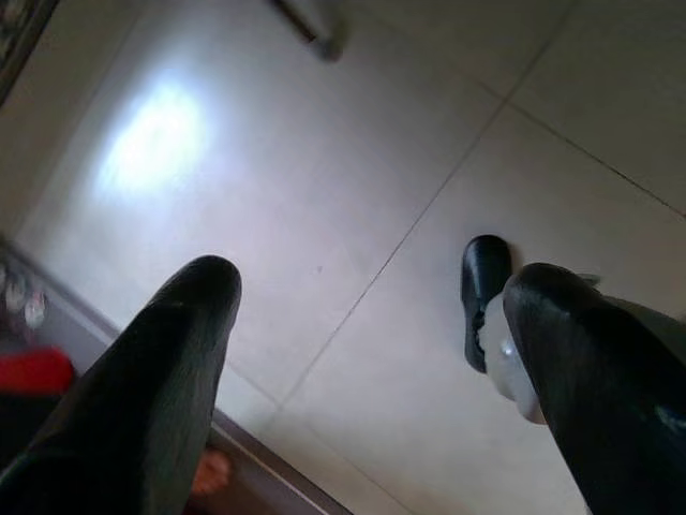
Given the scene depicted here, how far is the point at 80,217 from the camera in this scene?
0.800 metres

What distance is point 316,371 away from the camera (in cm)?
69.1

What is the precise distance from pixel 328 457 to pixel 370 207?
1.327ft

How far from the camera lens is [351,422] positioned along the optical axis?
0.687 m

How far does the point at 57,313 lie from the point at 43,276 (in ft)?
0.265

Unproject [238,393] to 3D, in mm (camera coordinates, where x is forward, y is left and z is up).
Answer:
(725, 180, -227)

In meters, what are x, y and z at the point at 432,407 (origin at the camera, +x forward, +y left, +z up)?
(0.654, -0.128, -0.226)

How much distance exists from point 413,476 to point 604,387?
2.257 feet

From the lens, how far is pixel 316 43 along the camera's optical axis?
0.629m

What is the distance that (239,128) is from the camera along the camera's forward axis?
2.251ft

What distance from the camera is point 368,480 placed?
69.2 centimetres

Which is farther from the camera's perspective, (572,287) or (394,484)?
(394,484)

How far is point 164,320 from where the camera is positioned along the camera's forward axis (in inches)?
2.80

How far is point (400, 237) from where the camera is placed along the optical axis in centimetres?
65.2

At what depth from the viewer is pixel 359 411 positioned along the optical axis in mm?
682

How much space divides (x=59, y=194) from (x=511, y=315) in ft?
3.037

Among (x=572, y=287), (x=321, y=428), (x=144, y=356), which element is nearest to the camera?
(x=144, y=356)

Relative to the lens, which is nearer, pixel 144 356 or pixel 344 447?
pixel 144 356

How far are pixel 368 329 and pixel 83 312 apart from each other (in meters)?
0.512

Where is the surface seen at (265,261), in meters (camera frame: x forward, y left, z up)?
(0.704, 0.131, -0.008)

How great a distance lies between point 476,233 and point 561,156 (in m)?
0.149

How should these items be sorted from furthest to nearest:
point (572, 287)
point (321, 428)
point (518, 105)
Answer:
1. point (321, 428)
2. point (518, 105)
3. point (572, 287)

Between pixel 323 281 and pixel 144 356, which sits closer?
pixel 144 356
